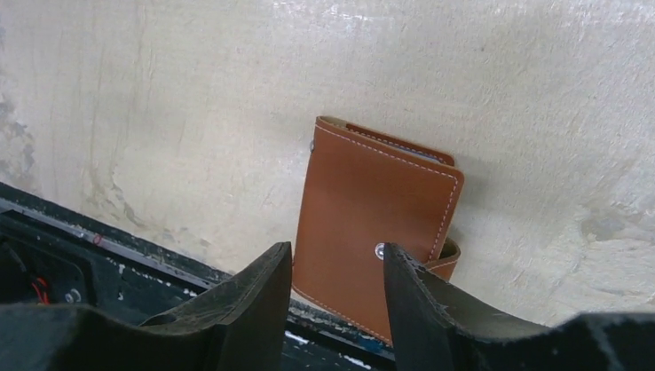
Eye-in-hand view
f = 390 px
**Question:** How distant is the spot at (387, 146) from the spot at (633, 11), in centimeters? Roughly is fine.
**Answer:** About 11 centimeters.

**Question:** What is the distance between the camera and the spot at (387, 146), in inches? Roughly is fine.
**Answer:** About 7 inches.

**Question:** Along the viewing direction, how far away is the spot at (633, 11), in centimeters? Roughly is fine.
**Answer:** About 14 centimeters.

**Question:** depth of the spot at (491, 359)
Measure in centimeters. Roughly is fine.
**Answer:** About 4 centimeters.

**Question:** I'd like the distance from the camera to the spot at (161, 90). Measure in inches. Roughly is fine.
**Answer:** About 10 inches.

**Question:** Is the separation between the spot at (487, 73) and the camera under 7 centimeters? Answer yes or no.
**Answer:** No.

